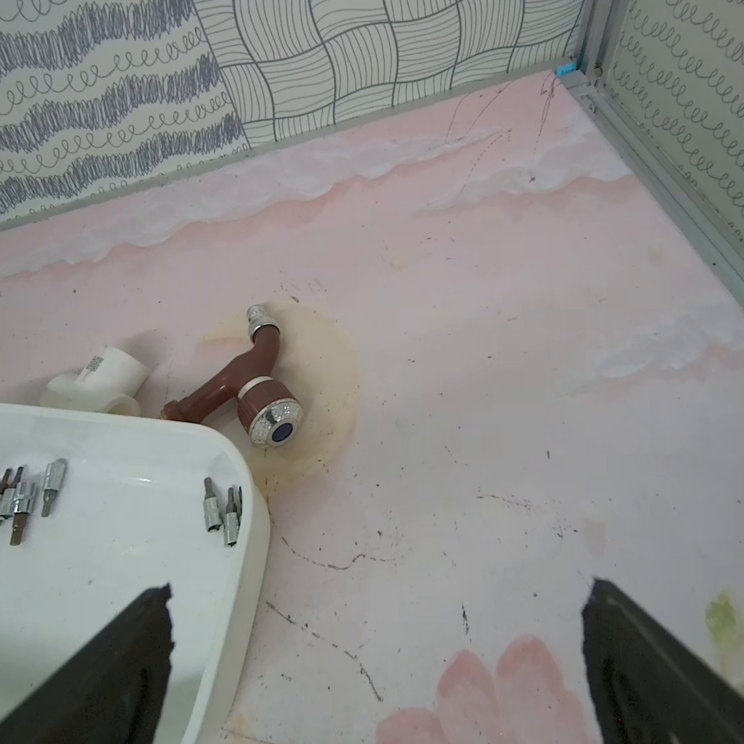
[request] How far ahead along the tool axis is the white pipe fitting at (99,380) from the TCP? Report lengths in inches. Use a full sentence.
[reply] Looking down the gripper's axis, the fingertips are behind the white pipe fitting at (99,380) by 8.1 in.
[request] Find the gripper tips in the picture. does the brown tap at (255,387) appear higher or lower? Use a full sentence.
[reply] The brown tap at (255,387) is higher in the picture.
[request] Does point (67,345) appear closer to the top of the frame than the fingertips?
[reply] Yes.
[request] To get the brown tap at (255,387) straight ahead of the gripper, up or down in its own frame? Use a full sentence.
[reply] In gripper coordinates, the vertical direction toward the brown tap at (255,387) is down.
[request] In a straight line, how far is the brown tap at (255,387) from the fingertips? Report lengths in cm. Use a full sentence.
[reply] The brown tap at (255,387) is located 21.2 cm from the end effector's fingertips.
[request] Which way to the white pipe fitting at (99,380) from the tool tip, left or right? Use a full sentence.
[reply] Aligning the TCP with the white pipe fitting at (99,380) requires a shift to the left.
